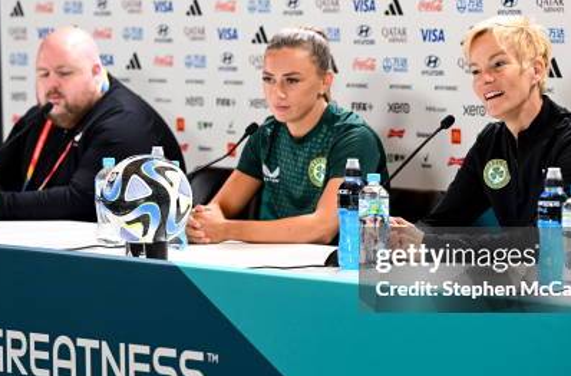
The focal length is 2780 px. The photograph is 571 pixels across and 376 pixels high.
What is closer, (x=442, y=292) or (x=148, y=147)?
(x=442, y=292)

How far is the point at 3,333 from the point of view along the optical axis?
7243mm

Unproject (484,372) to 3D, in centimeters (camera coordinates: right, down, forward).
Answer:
(42, 39, 582)

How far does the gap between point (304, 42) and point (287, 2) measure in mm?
1549

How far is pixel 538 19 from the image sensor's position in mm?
9632

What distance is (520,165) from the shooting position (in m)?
8.44

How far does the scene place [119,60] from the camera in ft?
38.9

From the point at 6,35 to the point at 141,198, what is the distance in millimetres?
5442

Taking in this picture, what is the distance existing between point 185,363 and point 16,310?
693 millimetres

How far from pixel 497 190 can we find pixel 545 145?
0.38 metres

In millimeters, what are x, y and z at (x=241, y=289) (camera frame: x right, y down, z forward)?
(-103, 238, 6521)

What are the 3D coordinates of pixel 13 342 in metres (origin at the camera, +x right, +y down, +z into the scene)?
(-0.71, 0.40, 7.22)

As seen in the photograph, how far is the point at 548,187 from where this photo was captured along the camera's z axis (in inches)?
260

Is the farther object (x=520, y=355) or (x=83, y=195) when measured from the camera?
(x=83, y=195)

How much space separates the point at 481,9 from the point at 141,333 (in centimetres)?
342

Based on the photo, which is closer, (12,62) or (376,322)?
(376,322)

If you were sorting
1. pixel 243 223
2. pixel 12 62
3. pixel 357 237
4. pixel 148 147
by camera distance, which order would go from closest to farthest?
pixel 357 237 → pixel 243 223 → pixel 148 147 → pixel 12 62

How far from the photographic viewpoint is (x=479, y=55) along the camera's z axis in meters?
8.59

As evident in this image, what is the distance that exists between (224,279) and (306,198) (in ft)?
9.35

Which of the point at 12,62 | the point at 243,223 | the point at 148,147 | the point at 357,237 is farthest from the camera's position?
the point at 12,62

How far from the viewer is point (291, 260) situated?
24.3 ft

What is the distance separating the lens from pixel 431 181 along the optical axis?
33.6 feet

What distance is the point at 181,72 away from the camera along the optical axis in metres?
11.5
